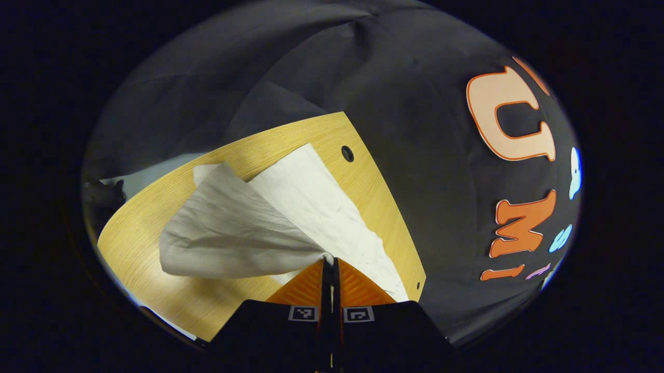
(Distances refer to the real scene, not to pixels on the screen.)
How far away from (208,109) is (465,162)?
2.688 feet

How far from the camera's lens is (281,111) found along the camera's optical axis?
1.577ft

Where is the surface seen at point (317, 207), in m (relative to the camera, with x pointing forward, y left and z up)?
(0.325, 0.026, -0.038)

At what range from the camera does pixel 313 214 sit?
0.310m

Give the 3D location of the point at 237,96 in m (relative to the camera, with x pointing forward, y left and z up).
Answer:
(0.360, 0.278, 0.320)

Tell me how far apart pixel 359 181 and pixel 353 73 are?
37.9cm

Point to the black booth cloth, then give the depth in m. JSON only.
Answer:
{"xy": [415, 103], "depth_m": 0.383}

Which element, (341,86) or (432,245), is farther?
(432,245)

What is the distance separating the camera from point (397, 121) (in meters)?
0.452

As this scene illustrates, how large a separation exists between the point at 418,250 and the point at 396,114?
2.399 feet

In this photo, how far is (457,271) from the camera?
0.590 meters

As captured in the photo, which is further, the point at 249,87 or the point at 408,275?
the point at 408,275

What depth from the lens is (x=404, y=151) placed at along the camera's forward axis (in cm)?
50.0

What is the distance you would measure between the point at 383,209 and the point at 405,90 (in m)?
0.460

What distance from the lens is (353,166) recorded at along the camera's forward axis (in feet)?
1.621

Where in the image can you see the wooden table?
[140,244]

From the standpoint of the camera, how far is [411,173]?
1.749 feet

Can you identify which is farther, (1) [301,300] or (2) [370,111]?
(2) [370,111]

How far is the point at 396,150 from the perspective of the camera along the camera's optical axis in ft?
1.692
